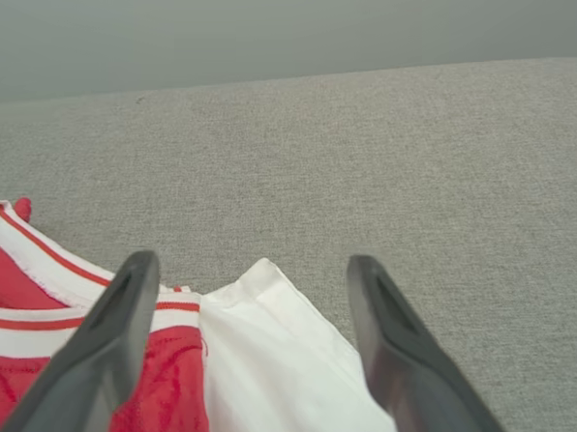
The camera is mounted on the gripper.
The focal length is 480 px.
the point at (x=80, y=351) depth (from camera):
7.4 centimetres
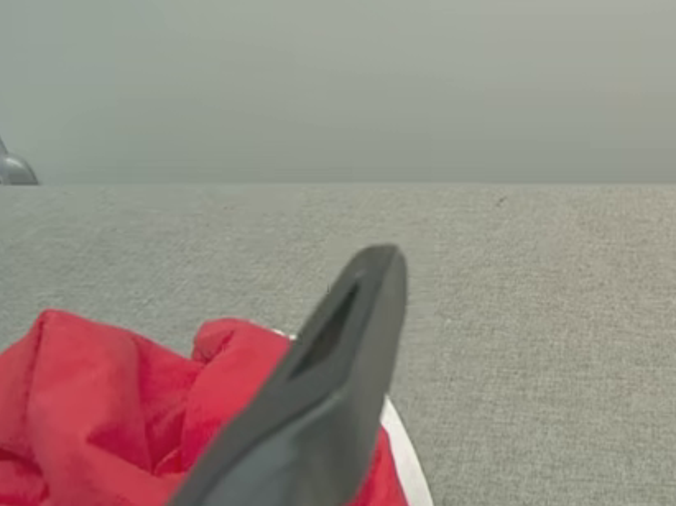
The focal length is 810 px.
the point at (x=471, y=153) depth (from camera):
74.8 centimetres
